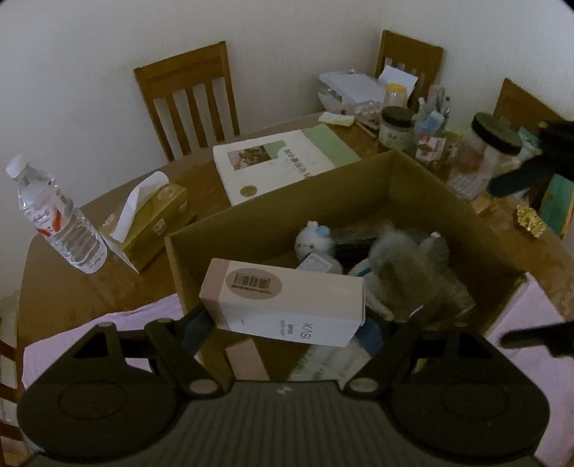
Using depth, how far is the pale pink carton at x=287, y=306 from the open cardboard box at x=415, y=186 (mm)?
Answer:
Approximately 258 millimetres.
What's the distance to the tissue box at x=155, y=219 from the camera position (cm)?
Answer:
Estimated at 34 centimetres.
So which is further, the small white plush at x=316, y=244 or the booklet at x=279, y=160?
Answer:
The booklet.
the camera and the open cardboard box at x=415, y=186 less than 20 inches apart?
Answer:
Yes.
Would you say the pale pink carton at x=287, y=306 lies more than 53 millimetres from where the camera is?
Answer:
Yes.
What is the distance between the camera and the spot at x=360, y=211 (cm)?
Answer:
Around 35 centimetres.
